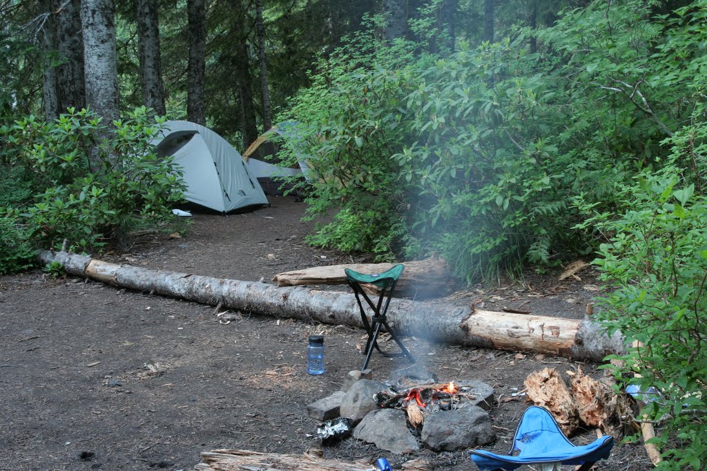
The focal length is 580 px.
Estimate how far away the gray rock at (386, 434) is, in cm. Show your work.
Endpoints: (356, 426), (420, 448)
Physical size ≈ 38.3 cm
Size in pixels = sqrt((420 - 356)^2 + (448 - 426)^2) = 68 px
Depth = focal length * physical size / size in pixels = 580 * 38.3 / 68 = 326.7 cm
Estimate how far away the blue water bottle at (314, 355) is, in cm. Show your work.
Endpoints: (315, 335), (315, 375)
Physical size ≈ 30.9 cm
Size in pixels = 375 - 335 = 40 px
Depth = focal length * physical size / size in pixels = 580 * 30.9 / 40 = 448.1 cm
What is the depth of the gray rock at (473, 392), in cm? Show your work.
Endpoints: (454, 381), (493, 400)
Physical size ≈ 27.6 cm
Size in pixels = sqrt((493 - 454)^2 + (400 - 381)^2) = 43 px
Depth = focal length * physical size / size in pixels = 580 * 27.6 / 43 = 372.3 cm
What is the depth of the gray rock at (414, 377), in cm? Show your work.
Endpoints: (390, 381), (436, 375)
Physical size ≈ 32.6 cm
Size in pixels = sqrt((436 - 390)^2 + (381 - 375)^2) = 46 px
Depth = focal length * physical size / size in pixels = 580 * 32.6 / 46 = 411.0 cm
